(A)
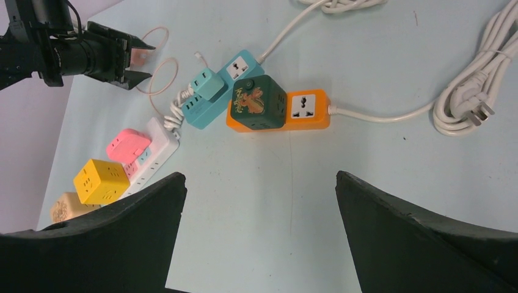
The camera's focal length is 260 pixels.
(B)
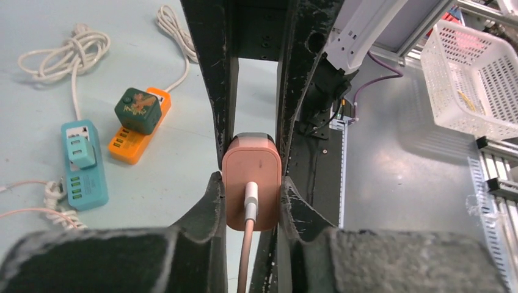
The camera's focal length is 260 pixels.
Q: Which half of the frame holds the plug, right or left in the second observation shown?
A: left
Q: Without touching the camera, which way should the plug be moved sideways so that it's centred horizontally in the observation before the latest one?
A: left
